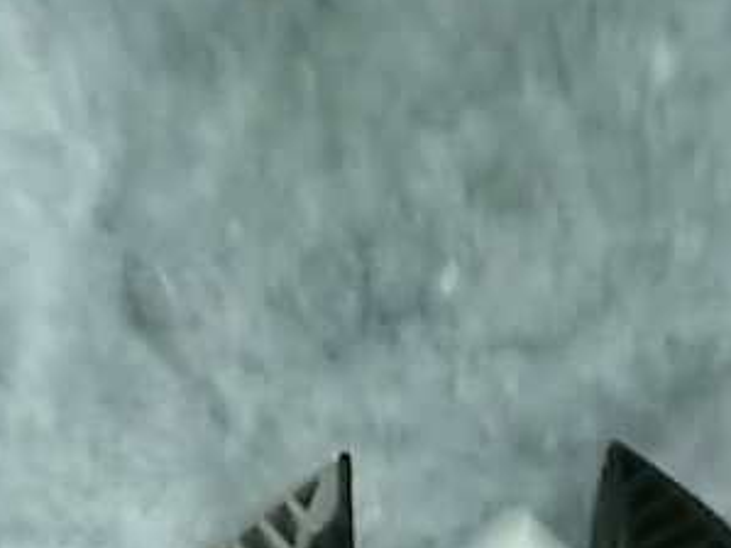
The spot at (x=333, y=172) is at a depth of 13.7 centimeters.
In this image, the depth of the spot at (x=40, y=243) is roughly 14.3 centimeters.
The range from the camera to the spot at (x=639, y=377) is 13.7 centimeters.
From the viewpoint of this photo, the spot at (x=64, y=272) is 14.3 centimeters away.
